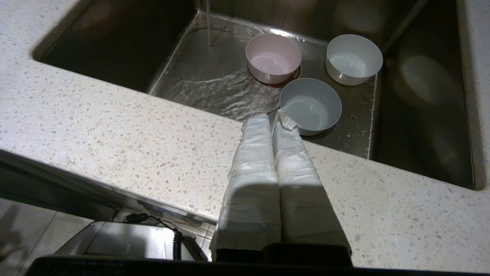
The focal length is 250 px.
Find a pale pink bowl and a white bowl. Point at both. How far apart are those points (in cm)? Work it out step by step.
Pale pink bowl: at (273, 52), depth ≈ 56.2 cm
White bowl: at (354, 56), depth ≈ 54.8 cm
Offset in the image plane ≈ 18.2 cm
Depth offset = 56.2 - 54.8 = 1.4 cm
Distance = √(offset in the image plane² + depth offset²) = √(18.2² + 1.4²) = 18.3 cm
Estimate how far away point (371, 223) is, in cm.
21.0
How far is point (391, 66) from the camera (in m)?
0.505
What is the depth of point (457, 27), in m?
0.342
